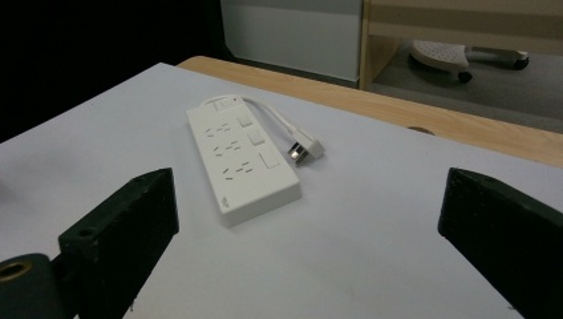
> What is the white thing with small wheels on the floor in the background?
It looks like the base of a wheeled office chair.
> From the camera's point of view, how much farther is the surface at [421, 47] than the plug at [304, 148]?
1.367 m more distance.
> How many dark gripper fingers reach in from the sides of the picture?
Two
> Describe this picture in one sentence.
A white power strip with its short cord and plug lies on a white surface between two dark gripper fingers, with part of a wheeled chair base in the background.
> Judging from the image, how far is the plug at [304, 148] from the surface at [465, 181]?
I get 0.254 m.
> Tell me by how much the surface at [325, 190] is farther from the camera than the surface at [495, 254].
It's 0.241 m deeper.
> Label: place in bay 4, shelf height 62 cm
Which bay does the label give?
Bay 4
> I want the one farther from the camera, the surface at [465, 181] or the surface at [414, 294].
The surface at [414, 294] is further.
